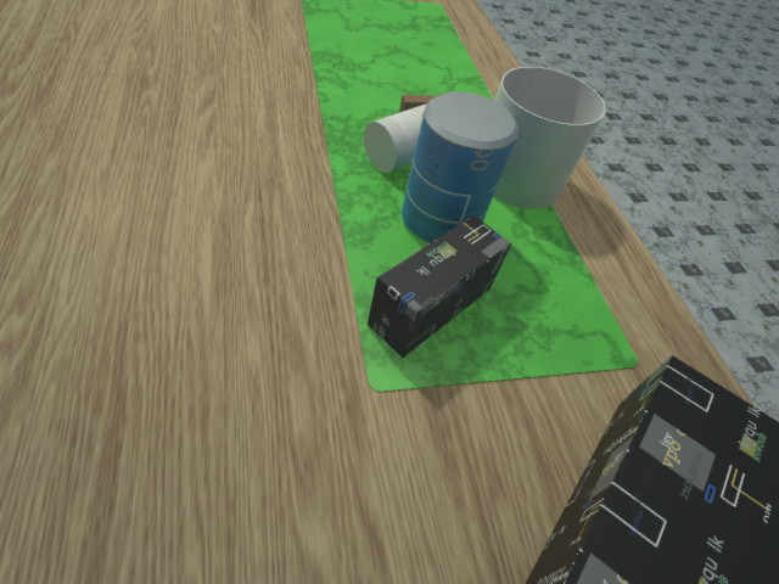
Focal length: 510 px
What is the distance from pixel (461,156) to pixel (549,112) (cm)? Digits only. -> 20.2
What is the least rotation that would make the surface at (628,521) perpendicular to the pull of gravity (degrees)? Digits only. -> 0
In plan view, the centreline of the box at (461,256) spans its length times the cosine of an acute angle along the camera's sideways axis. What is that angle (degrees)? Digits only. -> 45
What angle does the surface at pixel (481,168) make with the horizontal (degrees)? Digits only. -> 90
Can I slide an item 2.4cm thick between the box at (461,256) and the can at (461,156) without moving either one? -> Nope.
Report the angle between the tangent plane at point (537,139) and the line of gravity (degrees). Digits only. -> 0
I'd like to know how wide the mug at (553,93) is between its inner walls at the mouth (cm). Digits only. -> 9.4
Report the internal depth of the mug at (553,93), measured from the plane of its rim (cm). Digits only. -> 9.3
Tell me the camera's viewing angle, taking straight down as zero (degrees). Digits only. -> 40
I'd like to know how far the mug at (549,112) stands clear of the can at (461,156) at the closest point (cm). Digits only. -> 3.4
